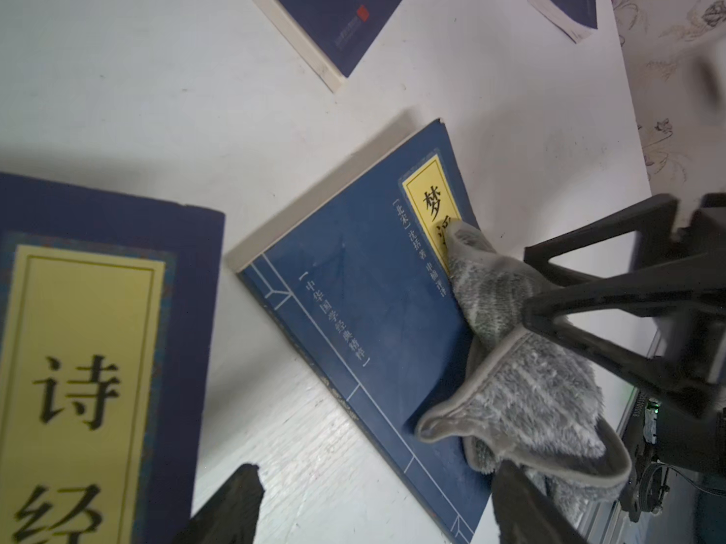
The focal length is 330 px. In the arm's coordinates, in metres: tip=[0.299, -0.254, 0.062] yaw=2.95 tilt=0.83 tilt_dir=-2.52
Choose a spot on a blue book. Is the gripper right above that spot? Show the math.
Blue book: at (331, 29)
Going straight down, the gripper lands at: (297, 428)
Gap right in the picture ≈ 0.010 m
Gap up in the picture ≈ 0.176 m
Picture right, in the arm's axes = (cos(yaw), sin(yaw)) = (cos(2.95), sin(2.95)) = (-0.982, 0.190)
Picture up, in the arm's axes = (-sin(yaw), cos(yaw)) = (-0.190, -0.982)
Move = gap right × picture right + gap up × picture up = 0.010 × (-0.982, 0.190) + 0.176 × (-0.190, -0.982) = (-0.043, -0.171) m
New position = tip + move = (0.299, -0.254) + (-0.043, -0.171) = (0.256, -0.425) m
Distance to move = √((-0.043)² + (-0.171)²) = 0.176 m
Lined up (within 0.02 m)? 0.176 ≥ 0.02, so no
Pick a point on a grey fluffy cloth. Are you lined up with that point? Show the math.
Grey fluffy cloth: at (524, 409)
Going straight down, the gripper lands at: (297, 428)
Gap right in the picture ≈ 0.117 m
Gap up in the picture ≈ -0.002 m
Picture right, in the arm's axes = (cos(yaw), sin(yaw)) = (cos(2.95), sin(2.95)) = (-0.982, 0.190)
Picture up, in the arm's axes = (-sin(yaw), cos(yaw)) = (-0.190, -0.982)
Move = gap right × picture right + gap up × picture up = 0.117 × (-0.982, 0.190) + (-0.002) × (-0.190, -0.982) = (-0.115, 0.024) m
New position = tip + move = (0.299, -0.254) + (-0.115, 0.024) = (0.184, -0.230) m
Distance to move = √((-0.115)² + 0.024²) = 0.117 m
Lined up (within 0.02 m)? 0.117 ≥ 0.02, so no
